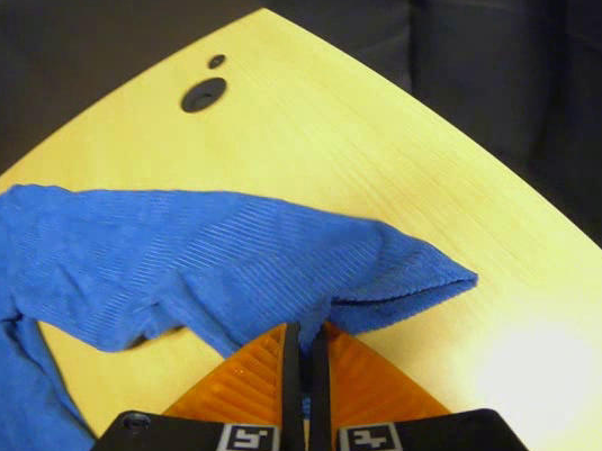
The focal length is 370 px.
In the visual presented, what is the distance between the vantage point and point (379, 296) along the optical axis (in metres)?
0.166

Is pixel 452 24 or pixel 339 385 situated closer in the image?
pixel 339 385

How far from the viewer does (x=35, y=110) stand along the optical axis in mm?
362

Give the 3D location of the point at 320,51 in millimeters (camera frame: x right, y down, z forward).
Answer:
(19, -193, 314)

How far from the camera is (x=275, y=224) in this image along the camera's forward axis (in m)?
0.218

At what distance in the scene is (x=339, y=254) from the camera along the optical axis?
192mm

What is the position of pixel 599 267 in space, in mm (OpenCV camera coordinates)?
(168, 35, 151)

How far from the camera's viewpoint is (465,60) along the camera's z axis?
1.717 ft

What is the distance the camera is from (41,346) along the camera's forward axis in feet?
0.742

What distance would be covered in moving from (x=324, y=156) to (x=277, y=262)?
0.093 m

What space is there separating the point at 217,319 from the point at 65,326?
0.140 m

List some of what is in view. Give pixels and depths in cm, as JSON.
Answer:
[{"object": "pale yellow wooden table", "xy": [362, 147], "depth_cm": 23.9}]

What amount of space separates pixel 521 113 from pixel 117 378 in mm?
740

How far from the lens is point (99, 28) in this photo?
1.058 ft

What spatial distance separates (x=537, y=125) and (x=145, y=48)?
695mm

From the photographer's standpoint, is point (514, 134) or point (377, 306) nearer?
point (377, 306)

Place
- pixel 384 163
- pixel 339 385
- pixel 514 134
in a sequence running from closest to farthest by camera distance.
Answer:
pixel 339 385 < pixel 384 163 < pixel 514 134

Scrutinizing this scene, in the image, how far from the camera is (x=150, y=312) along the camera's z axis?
0.207 m
